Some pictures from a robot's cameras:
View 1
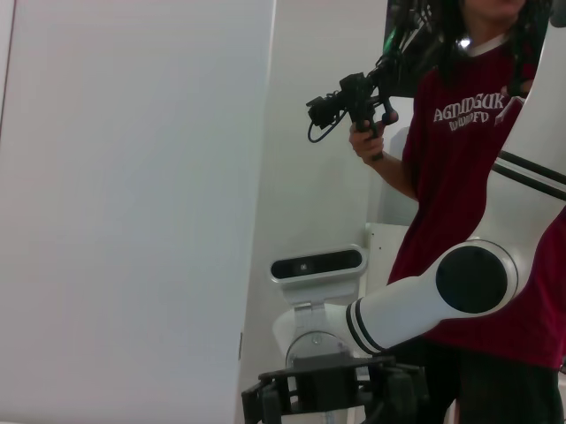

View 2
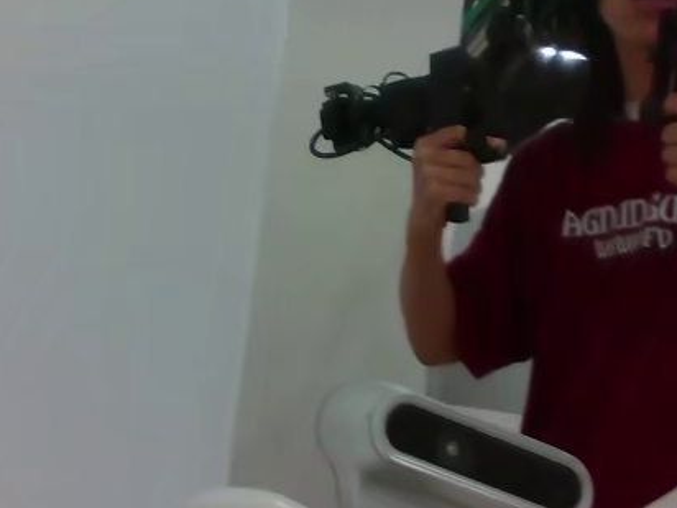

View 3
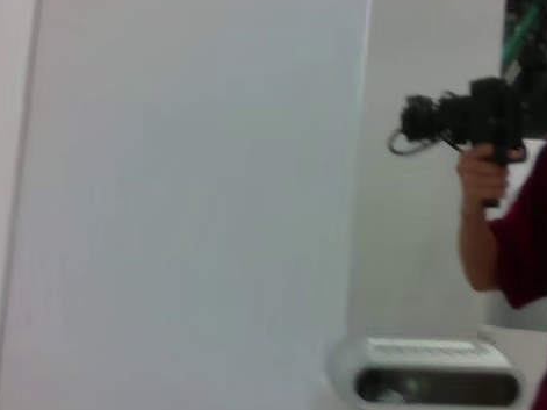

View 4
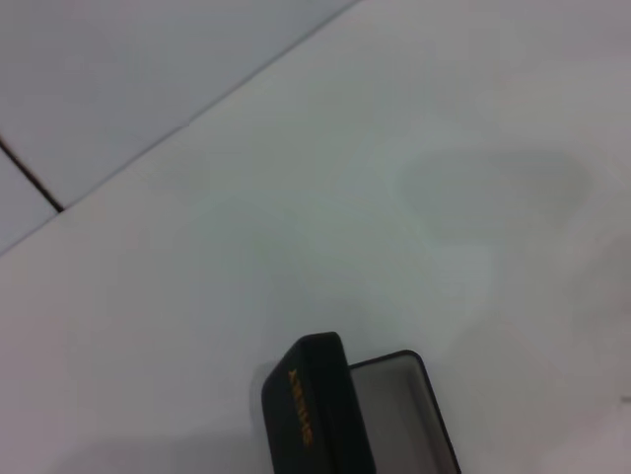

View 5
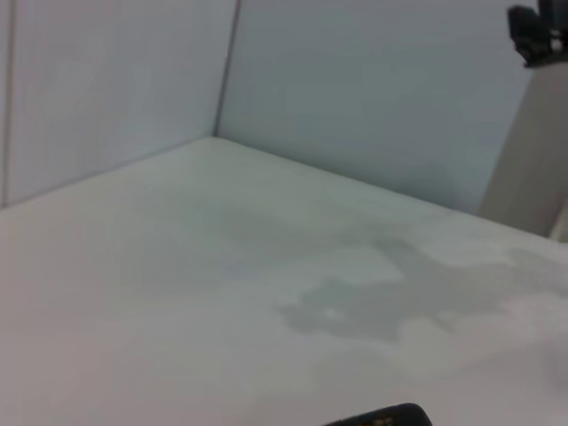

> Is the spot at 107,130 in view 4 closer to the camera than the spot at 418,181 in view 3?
Yes
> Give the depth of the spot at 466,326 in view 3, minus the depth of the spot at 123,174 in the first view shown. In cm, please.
100.7 cm
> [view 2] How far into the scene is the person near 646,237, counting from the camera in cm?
110.5 cm
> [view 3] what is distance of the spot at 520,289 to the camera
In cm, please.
117.6 cm
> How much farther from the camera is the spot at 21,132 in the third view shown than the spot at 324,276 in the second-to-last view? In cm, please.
52.6 cm
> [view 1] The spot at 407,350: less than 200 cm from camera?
Yes
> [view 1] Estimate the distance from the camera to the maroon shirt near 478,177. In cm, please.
107.4 cm
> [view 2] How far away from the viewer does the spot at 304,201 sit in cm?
186.2 cm
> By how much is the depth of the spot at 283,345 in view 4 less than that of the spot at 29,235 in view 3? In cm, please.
52.7 cm
